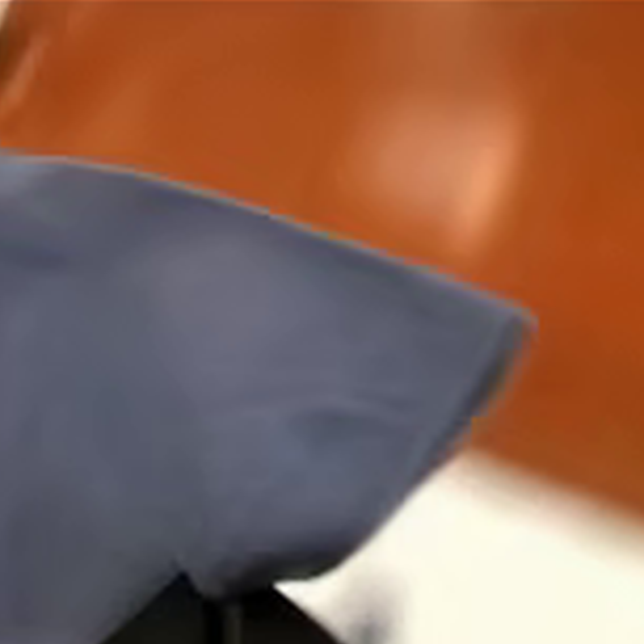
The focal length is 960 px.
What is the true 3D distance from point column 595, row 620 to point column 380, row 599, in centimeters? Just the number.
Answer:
13.9
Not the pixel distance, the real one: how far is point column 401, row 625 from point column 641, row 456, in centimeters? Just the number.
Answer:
19.0
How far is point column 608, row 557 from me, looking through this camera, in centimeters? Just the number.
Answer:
66.0
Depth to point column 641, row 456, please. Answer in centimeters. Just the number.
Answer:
64.4
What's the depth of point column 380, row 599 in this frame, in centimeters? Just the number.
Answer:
65.1
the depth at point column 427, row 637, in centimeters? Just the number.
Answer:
64.3
